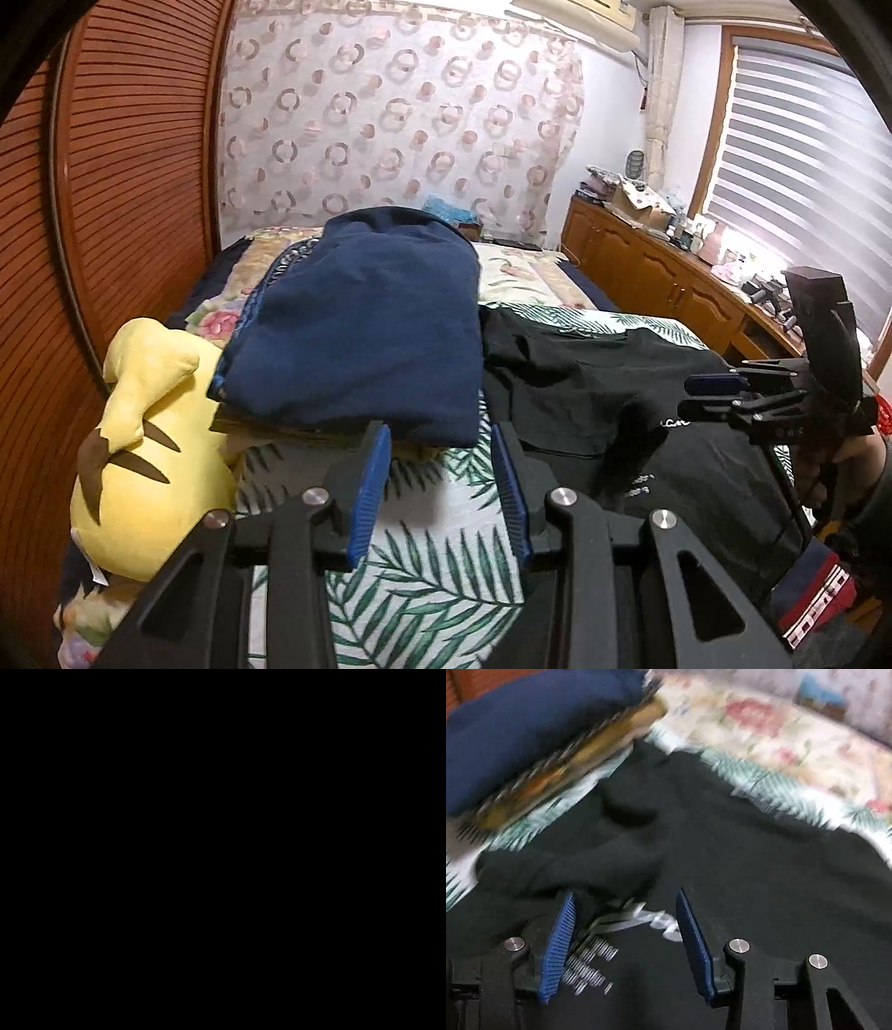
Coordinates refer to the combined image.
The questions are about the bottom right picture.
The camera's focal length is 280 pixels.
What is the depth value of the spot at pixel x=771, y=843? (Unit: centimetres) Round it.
Depth: 25 cm.

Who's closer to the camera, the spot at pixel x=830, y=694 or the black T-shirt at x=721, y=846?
Closer: the black T-shirt at x=721, y=846

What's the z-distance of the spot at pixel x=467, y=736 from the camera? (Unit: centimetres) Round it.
The spot at pixel x=467, y=736 sits about 21 cm away.

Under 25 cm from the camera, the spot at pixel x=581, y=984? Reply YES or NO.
YES

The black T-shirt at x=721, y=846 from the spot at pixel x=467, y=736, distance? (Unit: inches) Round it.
They're about 11 in apart.

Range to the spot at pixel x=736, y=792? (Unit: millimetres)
301 mm.

